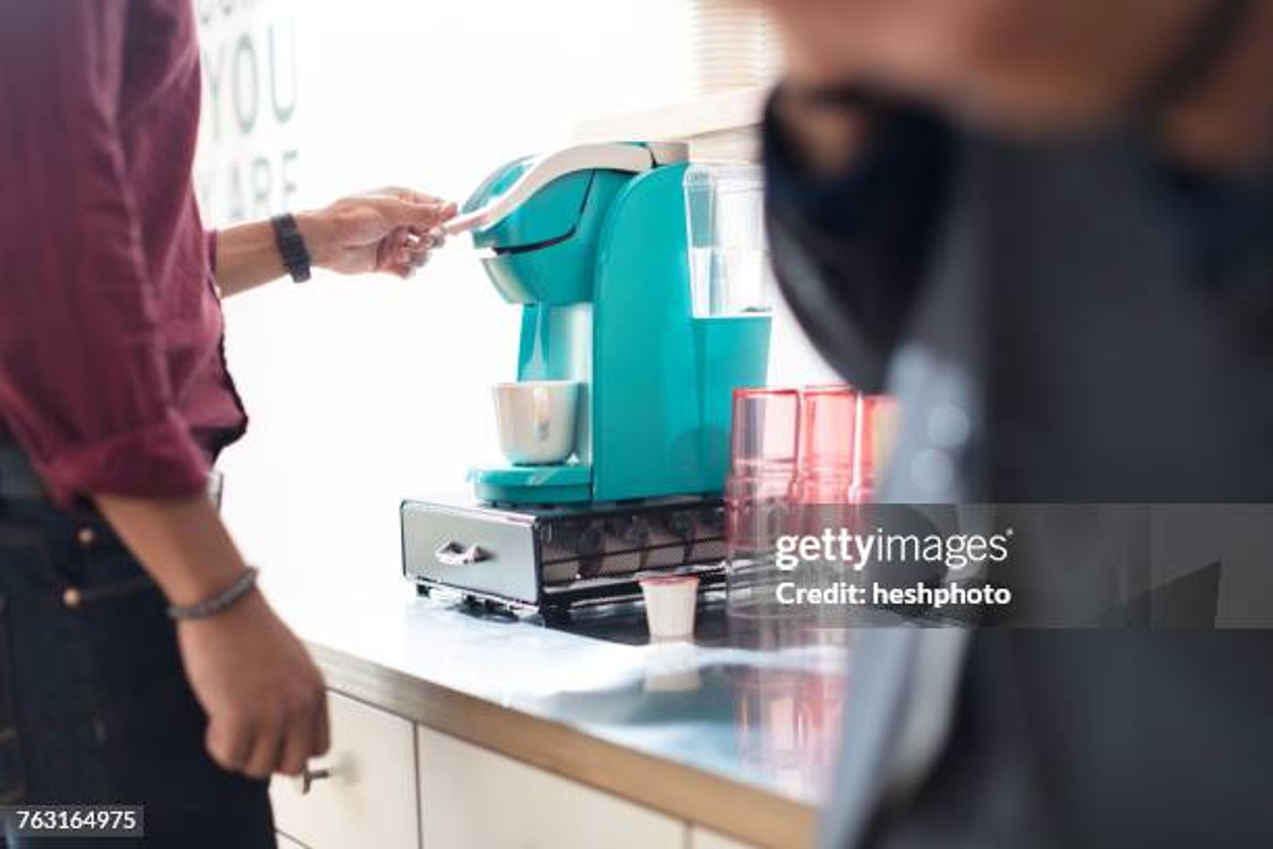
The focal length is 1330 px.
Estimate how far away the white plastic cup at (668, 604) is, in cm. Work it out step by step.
Edge pixels: (668, 574), (668, 640)
Real size ≈ 6.3 cm
Apparent size = 640 - 574 = 66 px
Distance = focal length · real size / apparent size = 1330 · 6.3 / 66 = 127.0 cm
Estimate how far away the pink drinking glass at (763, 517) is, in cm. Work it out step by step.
Edge pixels: (767, 387), (757, 618)
Real size ≈ 22.4 cm
Apparent size = √((767 - 757)² + (618 - 387)²) = 231 px
Distance = focal length · real size / apparent size = 1330 · 22.4 / 231 = 129.0 cm
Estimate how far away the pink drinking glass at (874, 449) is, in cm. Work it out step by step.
Edge pixels: (879, 395), (868, 501)
Real size ≈ 9.6 cm
Apparent size = √((879 - 868)² + (501 - 395)²) = 107 px
Distance = focal length · real size / apparent size = 1330 · 9.6 / 107 = 119.3 cm
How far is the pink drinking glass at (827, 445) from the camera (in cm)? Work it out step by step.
Edge pixels: (829, 386), (825, 504)
Real size ≈ 10.9 cm
Apparent size = √((829 - 825)² + (504 - 386)²) = 118 px
Distance = focal length · real size / apparent size = 1330 · 10.9 / 118 = 122.9 cm
